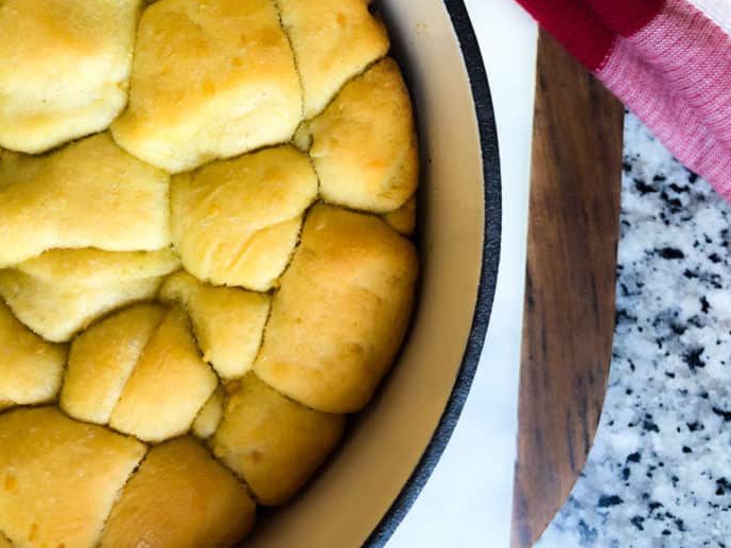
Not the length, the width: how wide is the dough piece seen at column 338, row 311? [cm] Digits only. 3.8
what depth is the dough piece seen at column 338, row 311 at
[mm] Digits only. 469
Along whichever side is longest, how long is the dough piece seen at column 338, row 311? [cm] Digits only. 5.7
